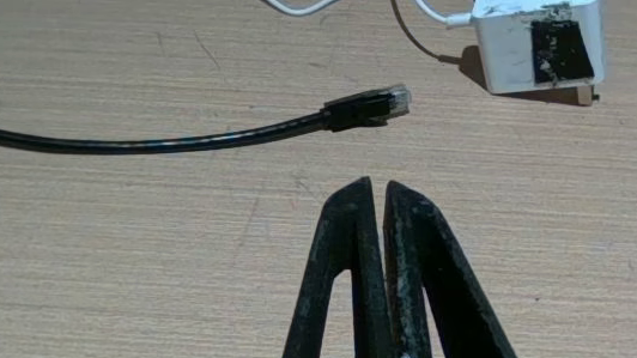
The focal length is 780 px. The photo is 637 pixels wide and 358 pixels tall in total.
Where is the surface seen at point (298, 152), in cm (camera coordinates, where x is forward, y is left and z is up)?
(36.8, 0.9, 1.2)

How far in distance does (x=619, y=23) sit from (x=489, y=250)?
0.217m

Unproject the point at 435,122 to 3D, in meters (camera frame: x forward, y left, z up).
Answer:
(0.391, -0.058, 0.027)

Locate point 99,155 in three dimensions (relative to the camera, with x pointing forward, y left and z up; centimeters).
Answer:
(36.0, 10.1, 1.1)

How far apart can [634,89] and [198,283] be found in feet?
0.855

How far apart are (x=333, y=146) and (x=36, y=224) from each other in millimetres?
138

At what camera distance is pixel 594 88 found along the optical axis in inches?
16.58

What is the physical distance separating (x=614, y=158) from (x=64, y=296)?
26.0cm

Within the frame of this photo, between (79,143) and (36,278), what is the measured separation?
0.260ft

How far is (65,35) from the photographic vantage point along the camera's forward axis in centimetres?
43.2

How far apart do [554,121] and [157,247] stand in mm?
209

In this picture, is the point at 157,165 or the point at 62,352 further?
the point at 157,165

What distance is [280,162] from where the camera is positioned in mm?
361

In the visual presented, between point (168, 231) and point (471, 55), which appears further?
point (471, 55)

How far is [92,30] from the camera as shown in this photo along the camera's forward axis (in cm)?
43.6

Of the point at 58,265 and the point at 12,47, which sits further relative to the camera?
the point at 12,47

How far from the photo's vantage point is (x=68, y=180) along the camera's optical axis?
1.136 ft

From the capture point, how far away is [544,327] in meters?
0.297

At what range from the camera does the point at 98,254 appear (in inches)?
12.36

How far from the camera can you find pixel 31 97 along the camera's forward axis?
389mm

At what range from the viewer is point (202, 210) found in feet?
1.102
